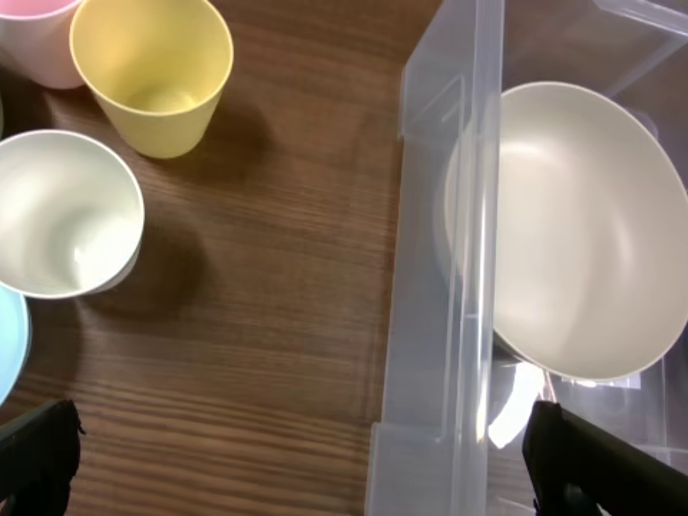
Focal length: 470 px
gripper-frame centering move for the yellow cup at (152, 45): left: 9.0 cm, up: 6.5 cm
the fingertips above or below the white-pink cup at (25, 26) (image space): below
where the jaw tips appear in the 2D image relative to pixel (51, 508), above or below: above
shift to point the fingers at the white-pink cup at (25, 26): left: 13.4 cm, up: 7.5 cm
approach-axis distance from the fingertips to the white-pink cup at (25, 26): 17.8 cm
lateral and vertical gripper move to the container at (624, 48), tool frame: right: 22.2 cm, up: 6.3 cm
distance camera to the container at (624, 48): 31.9 cm
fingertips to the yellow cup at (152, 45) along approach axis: 23.1 cm
